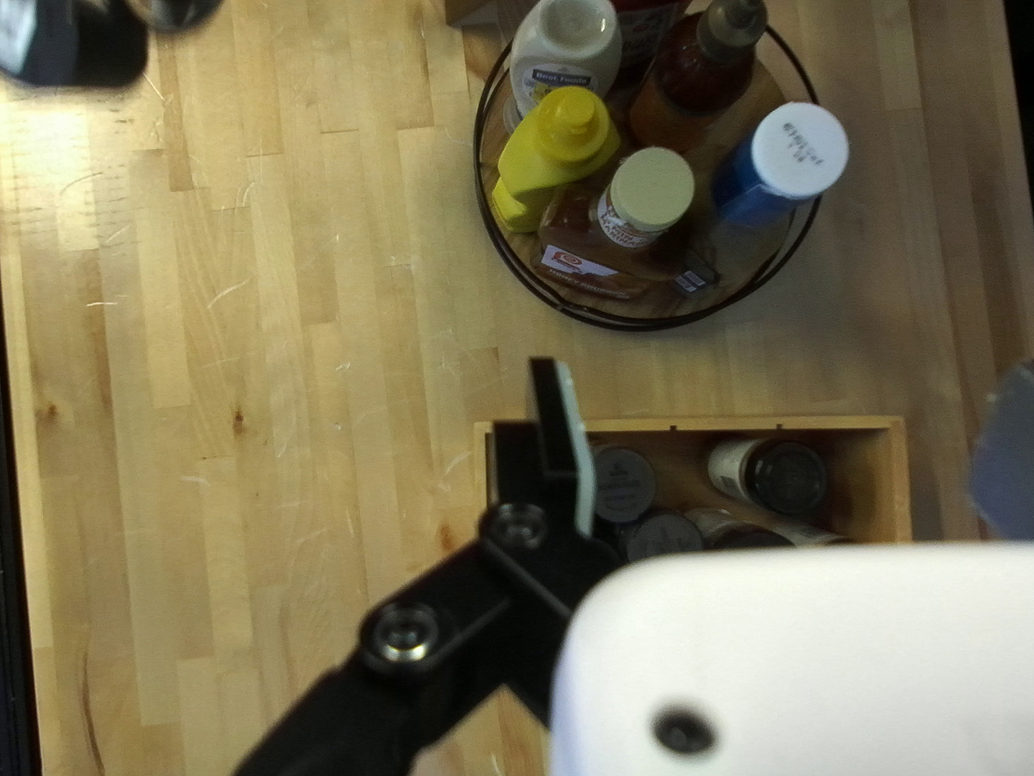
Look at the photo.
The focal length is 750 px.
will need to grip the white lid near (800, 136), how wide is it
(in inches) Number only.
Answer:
1.6
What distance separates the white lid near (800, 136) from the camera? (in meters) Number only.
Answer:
0.320
